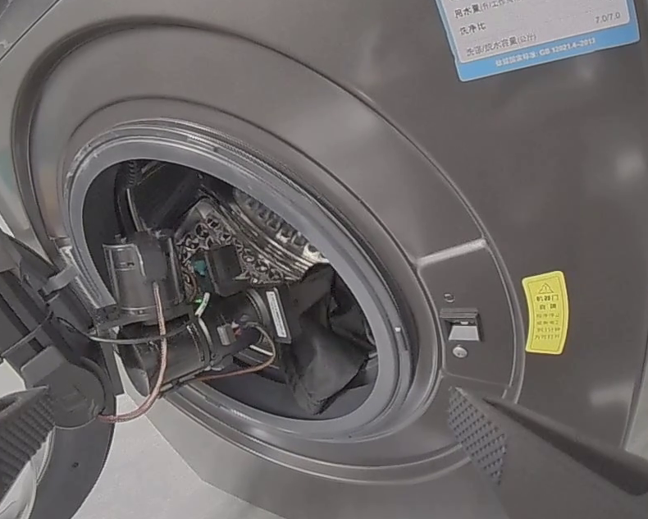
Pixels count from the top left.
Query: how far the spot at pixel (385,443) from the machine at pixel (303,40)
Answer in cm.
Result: A string stretched from the spot at pixel (385,443) to the machine at pixel (303,40) would measure 31.8 cm.
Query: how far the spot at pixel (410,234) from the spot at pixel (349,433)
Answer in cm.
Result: A string stretched from the spot at pixel (410,234) to the spot at pixel (349,433) would measure 22.5 cm.
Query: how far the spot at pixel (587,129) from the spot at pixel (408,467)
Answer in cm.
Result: A string stretched from the spot at pixel (587,129) to the spot at pixel (408,467) would measure 31.6 cm.
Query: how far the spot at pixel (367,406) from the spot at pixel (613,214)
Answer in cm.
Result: A string stretched from the spot at pixel (367,406) to the spot at pixel (613,214) would measure 22.8 cm.
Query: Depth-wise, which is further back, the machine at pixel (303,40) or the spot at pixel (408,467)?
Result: Between the machine at pixel (303,40) and the spot at pixel (408,467), the object deeper in the scene is the spot at pixel (408,467).
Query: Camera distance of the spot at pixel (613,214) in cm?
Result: From the viewpoint of this photo, the spot at pixel (613,214) is 16.4 cm away.
